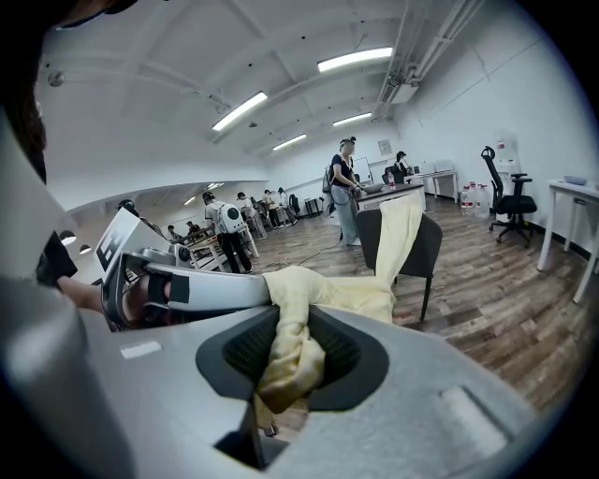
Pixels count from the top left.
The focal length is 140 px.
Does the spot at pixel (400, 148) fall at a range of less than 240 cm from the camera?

No

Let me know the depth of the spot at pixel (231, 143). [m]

3.900 m

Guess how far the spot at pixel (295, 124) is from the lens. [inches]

153.6 in

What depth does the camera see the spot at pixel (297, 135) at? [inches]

172.6 in

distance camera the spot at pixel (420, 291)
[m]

0.878 m

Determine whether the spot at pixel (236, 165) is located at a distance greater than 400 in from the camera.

No

